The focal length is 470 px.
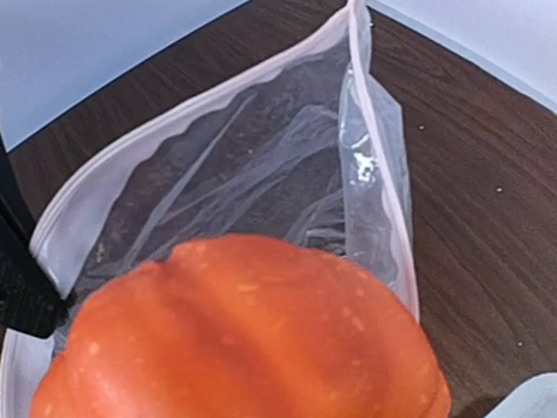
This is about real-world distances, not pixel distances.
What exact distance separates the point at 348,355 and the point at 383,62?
54.8 cm

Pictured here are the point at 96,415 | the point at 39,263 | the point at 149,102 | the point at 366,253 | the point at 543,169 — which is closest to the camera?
the point at 96,415

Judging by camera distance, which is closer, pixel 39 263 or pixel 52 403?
pixel 52 403

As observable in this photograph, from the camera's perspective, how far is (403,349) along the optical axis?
7.1cm

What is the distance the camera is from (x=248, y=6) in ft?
2.259

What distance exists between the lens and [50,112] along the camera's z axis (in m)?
0.659

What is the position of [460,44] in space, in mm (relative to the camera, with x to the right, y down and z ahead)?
(241, -212, 555)

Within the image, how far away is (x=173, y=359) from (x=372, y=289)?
3.5cm

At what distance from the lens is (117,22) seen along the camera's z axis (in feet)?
2.112

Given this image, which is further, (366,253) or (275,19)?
(275,19)

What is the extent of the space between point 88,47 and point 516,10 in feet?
1.940

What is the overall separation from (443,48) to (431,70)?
51 millimetres

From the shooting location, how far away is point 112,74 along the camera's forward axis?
2.270 feet

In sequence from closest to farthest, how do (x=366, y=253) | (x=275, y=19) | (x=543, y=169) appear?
(x=366, y=253) → (x=543, y=169) → (x=275, y=19)

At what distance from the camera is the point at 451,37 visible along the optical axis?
0.569 m

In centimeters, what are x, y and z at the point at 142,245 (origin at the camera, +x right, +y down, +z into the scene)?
(-3.8, 1.0, 12.7)

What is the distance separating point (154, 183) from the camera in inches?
4.77

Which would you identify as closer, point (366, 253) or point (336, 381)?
point (336, 381)

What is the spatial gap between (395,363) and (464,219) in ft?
1.250

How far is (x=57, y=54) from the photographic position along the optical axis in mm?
610

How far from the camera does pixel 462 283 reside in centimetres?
38.2

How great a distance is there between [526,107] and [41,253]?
1.708 ft

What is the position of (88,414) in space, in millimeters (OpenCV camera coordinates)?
(-25, 29, 56)
